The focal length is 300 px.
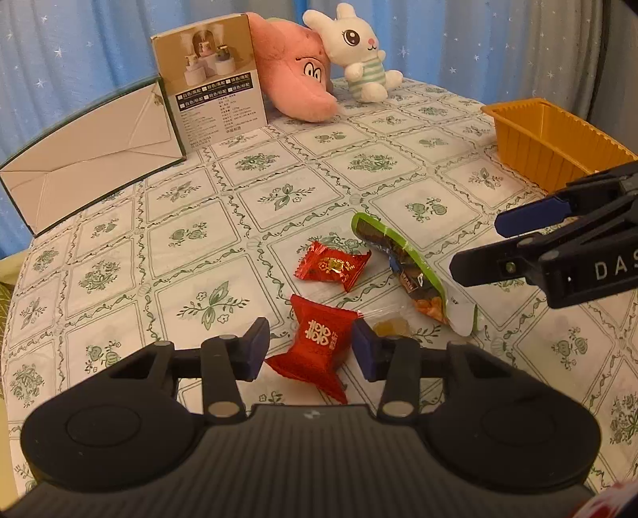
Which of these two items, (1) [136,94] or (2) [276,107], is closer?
(1) [136,94]

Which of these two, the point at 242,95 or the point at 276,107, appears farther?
the point at 276,107

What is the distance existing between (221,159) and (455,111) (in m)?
0.373

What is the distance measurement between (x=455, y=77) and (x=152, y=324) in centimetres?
93.6

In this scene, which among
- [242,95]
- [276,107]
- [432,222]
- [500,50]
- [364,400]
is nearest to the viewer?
[364,400]

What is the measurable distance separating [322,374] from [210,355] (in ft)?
0.232

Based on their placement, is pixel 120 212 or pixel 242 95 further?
pixel 242 95

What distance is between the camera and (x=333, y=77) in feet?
1.523

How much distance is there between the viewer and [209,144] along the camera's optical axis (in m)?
0.392

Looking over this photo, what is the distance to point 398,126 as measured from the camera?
1.217ft

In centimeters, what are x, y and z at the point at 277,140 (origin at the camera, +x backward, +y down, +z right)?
(-37.0, -14.6, -4.4)

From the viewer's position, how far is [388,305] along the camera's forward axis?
191 mm

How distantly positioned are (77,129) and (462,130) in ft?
1.692

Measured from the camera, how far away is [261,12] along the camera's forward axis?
0.446 meters

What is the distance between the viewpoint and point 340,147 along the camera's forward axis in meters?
0.337

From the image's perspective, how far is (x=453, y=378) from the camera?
0.070 m

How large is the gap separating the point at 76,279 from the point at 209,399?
10.54 inches

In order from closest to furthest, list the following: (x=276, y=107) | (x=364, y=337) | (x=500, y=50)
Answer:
(x=364, y=337), (x=276, y=107), (x=500, y=50)

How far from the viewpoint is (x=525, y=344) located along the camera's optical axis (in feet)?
0.505

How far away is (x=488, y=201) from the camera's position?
25.3 cm

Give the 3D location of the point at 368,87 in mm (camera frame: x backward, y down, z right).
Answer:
(-410, -258, 89)

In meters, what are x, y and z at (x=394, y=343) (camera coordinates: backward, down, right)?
(-0.096, 0.031, 0.028)

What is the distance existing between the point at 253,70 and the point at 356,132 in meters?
0.171
